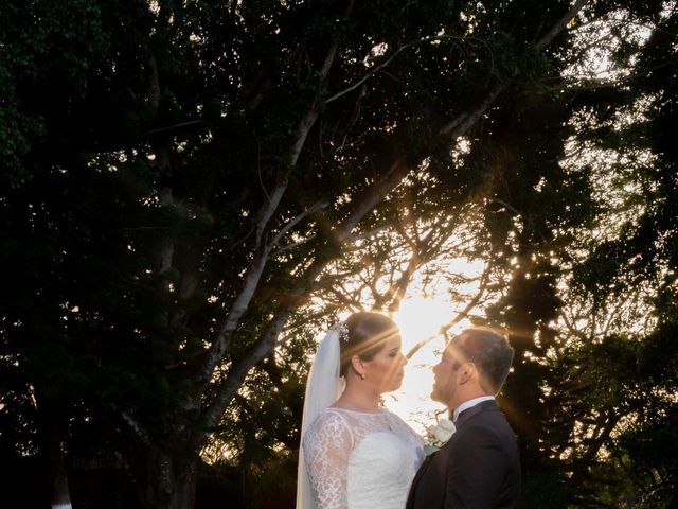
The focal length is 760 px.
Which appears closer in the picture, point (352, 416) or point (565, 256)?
point (352, 416)

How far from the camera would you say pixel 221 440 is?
872 inches

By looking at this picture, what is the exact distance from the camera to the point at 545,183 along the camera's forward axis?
17562 mm

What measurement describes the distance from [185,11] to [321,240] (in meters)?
4.94

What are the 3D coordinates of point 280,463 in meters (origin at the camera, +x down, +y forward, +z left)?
(5.39, 19.61, 1.51)

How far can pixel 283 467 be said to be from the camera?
64.6 feet

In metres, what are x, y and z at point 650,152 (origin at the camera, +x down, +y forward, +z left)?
(-2.44, 18.19, -7.45)

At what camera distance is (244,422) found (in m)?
19.8

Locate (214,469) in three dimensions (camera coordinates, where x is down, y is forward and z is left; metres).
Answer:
(6.04, 21.44, 3.51)

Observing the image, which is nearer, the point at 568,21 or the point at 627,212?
the point at 568,21

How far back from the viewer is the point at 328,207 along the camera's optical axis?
48.8 ft

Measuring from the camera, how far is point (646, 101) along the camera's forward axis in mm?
18781

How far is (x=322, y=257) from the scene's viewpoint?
570 inches

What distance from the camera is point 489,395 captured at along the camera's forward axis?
12.4 feet

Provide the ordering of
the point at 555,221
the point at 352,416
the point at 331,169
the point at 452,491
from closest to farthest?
the point at 452,491 → the point at 352,416 → the point at 331,169 → the point at 555,221

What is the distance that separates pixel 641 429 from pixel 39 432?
12.0 m

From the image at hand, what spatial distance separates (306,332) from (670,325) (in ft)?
28.4

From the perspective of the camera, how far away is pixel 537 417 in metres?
15.4

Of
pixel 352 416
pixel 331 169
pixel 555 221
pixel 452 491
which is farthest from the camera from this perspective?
pixel 555 221

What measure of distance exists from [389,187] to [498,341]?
37.7 feet

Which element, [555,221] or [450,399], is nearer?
[450,399]

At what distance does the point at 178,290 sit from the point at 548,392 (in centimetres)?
797

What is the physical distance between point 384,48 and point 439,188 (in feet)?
11.0
